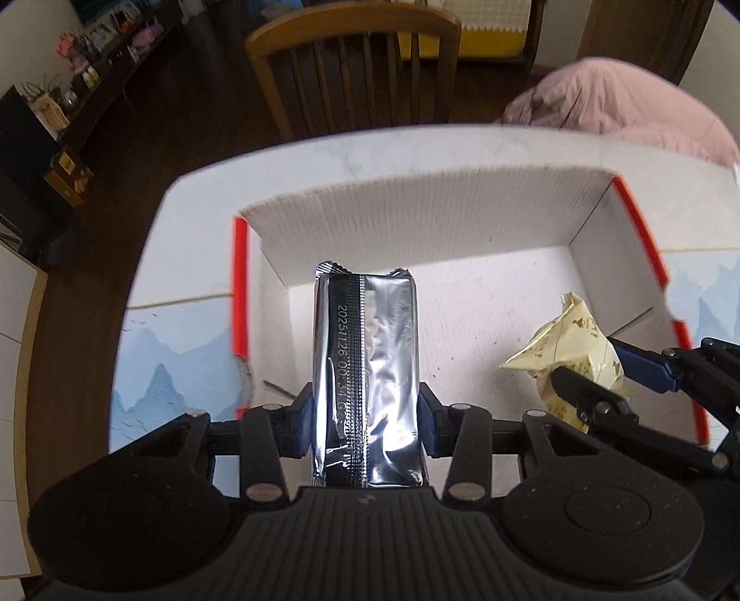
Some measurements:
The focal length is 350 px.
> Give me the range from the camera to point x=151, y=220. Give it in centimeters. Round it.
135 cm
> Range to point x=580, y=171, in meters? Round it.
0.20 m
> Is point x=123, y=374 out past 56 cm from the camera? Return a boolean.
False
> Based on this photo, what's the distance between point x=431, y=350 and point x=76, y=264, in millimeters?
1904 mm
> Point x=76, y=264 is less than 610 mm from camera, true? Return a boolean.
False
